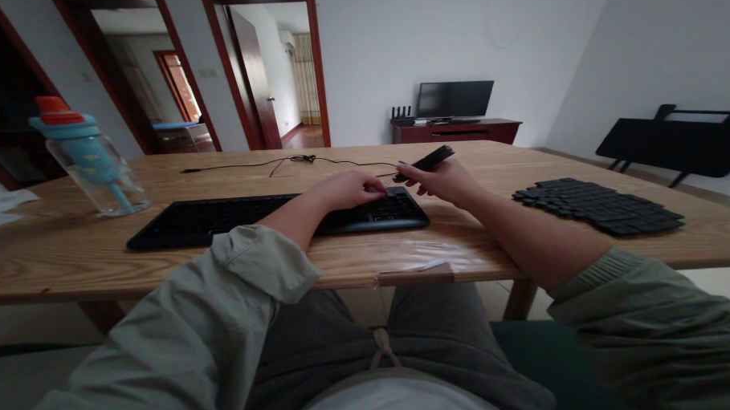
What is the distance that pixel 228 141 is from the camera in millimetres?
2559

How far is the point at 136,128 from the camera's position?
7.939ft

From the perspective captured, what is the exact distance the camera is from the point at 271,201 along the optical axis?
424 millimetres

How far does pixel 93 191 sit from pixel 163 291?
1.184 ft

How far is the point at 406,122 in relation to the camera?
2447 millimetres

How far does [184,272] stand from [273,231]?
0.087 meters

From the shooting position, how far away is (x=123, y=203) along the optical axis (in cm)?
42.8

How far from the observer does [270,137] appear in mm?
2870

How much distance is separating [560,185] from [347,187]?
423 millimetres

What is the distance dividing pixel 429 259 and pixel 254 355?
0.692 feet

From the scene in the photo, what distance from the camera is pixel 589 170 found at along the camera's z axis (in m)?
0.626

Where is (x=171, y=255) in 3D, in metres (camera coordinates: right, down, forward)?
(-0.258, 0.088, 0.317)

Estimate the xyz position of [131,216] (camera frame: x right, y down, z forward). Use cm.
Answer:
(-42.4, 2.7, 42.2)

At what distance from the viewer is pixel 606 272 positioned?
9.15 inches

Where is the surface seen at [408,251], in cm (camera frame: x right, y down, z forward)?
(5.4, 7.7, 32.3)

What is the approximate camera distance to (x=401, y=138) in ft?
8.163
